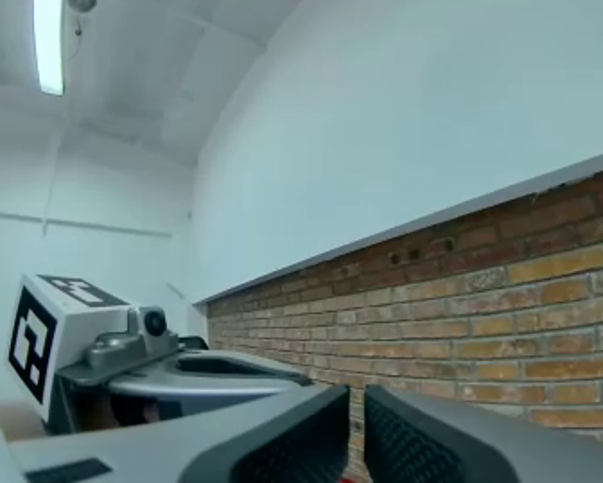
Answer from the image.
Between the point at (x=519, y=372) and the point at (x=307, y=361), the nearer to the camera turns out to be the point at (x=519, y=372).
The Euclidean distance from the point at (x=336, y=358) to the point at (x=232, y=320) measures one hundred nineteen centimetres.
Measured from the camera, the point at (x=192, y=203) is two hundred ninety-three centimetres away.
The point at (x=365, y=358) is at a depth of eighty-nine centimetres.
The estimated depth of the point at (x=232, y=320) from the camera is two hundred centimetres.
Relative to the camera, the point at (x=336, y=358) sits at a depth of one hundred one centimetres.
